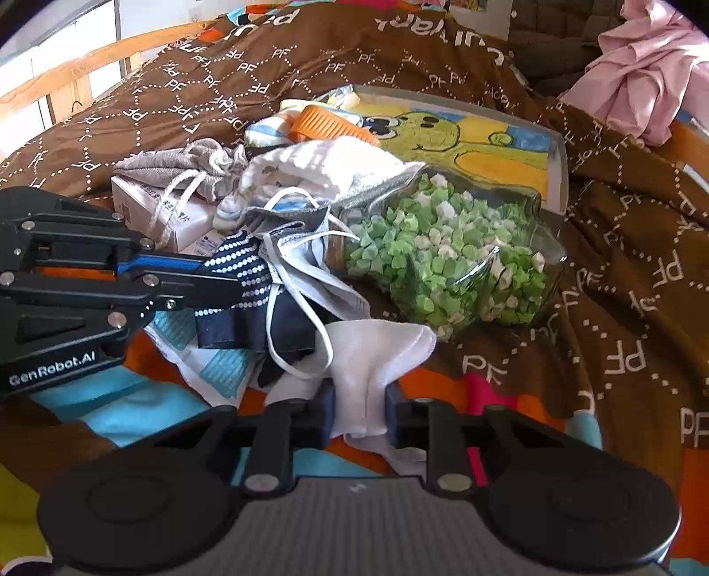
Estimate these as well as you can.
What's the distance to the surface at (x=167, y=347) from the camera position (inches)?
Roughly 6.2 in from the viewpoint.
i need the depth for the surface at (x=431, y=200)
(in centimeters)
It's roughly 23.5 cm from the lens.
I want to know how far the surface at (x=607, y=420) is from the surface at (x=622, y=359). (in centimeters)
It's about 5.1 cm.
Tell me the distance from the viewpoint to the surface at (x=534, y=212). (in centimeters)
Roughly 21.4 cm.
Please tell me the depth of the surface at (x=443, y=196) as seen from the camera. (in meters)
0.238 m from the camera.
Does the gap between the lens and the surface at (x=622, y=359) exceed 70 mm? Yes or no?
Yes.
